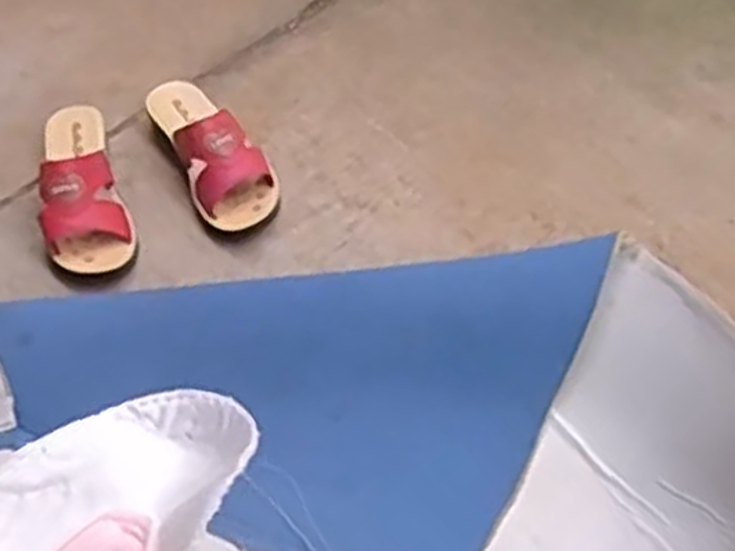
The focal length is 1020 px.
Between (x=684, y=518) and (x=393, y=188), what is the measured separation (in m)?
0.442

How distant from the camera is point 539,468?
2.843 ft

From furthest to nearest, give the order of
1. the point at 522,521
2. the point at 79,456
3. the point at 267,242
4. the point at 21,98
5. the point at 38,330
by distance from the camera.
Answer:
the point at 21,98 > the point at 267,242 > the point at 38,330 > the point at 522,521 > the point at 79,456

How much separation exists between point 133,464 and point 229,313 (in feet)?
1.210

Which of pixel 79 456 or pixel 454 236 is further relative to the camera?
pixel 454 236

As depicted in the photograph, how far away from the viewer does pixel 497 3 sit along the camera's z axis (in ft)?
4.258

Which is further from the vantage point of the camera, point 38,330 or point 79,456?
point 38,330

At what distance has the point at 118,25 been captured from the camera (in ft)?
4.147

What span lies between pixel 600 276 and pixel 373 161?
0.316 metres

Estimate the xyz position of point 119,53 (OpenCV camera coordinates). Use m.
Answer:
(-0.299, -0.268, 1.226)

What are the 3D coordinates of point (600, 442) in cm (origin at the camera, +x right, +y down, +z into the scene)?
(20.2, 14.5, 89.1)

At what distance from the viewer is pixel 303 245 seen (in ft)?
3.372

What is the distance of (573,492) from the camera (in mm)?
859

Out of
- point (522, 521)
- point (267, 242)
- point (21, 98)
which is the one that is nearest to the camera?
point (522, 521)

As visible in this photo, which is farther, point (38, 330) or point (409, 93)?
point (409, 93)

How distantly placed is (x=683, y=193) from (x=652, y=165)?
4.8 centimetres

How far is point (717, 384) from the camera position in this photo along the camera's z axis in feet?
2.858

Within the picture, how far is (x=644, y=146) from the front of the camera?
3.775ft

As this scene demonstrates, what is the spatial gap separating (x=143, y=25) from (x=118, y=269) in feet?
1.298

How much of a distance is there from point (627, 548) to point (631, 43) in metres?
0.653

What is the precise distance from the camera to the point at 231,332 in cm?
89.2

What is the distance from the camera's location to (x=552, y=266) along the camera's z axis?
0.897 metres

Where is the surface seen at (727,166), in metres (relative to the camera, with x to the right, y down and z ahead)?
(0.398, -0.120, 1.132)
